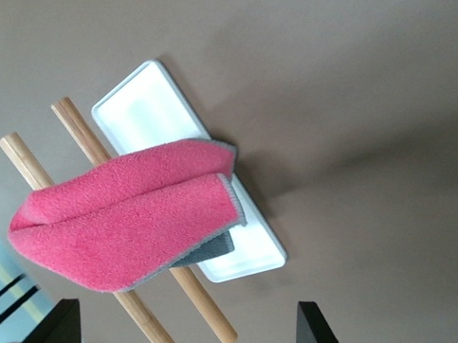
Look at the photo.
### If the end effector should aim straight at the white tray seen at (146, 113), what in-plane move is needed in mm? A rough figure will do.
left: 56; up: 99

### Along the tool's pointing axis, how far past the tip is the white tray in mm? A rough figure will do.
206

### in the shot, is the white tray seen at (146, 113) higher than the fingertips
yes

